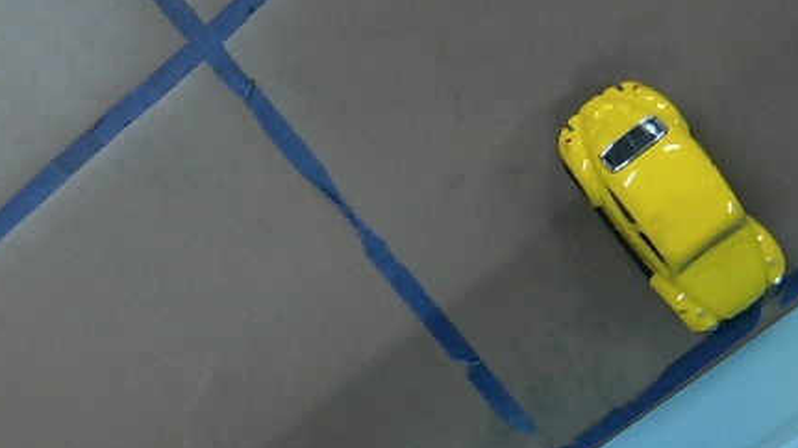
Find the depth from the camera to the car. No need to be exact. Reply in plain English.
In this image, the depth of the car is roughly 33 cm.
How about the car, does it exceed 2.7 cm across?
Yep
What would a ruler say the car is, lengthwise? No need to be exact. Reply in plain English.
From one end to the other, the car is roughly 11 cm.
